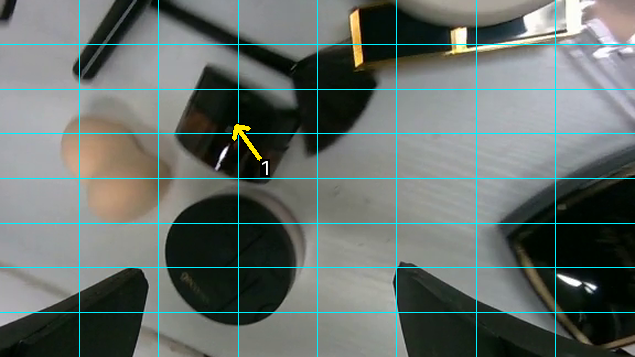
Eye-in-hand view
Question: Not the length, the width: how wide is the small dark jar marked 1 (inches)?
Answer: around 1.7 inches

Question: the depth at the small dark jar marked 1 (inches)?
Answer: around 6.6 inches

